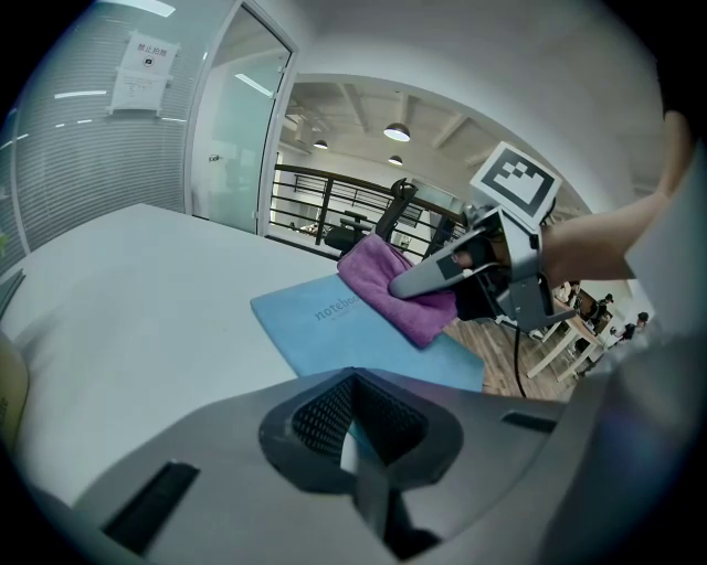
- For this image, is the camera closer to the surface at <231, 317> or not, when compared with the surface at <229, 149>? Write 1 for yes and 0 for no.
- 1
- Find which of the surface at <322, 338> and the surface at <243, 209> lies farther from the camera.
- the surface at <243, 209>
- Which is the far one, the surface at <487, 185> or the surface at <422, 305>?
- the surface at <422, 305>
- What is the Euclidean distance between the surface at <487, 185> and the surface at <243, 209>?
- 249.1 cm
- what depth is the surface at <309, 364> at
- 11.1 cm
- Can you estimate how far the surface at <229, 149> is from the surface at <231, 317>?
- 261.4 cm
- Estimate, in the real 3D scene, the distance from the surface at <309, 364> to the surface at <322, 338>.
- 2.6 cm
